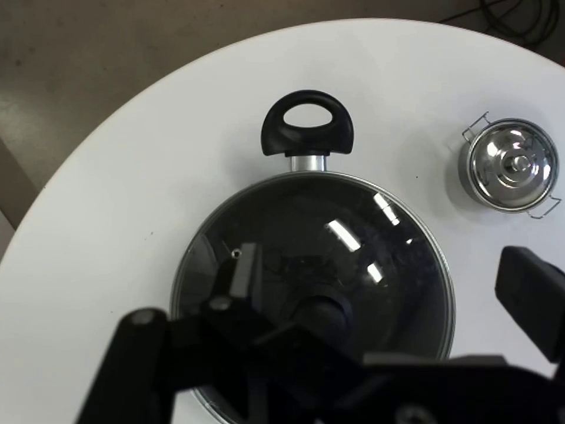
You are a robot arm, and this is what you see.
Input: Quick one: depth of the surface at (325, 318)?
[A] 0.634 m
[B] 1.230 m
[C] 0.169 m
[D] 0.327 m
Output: [D]
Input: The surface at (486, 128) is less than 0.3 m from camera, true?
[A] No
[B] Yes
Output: [A]
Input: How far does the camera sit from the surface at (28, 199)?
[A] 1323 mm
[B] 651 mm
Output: [A]
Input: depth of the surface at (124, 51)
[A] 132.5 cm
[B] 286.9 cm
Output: [A]
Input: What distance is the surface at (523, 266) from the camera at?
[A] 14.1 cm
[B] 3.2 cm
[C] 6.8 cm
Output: [A]
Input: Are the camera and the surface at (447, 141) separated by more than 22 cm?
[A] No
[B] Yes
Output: [B]
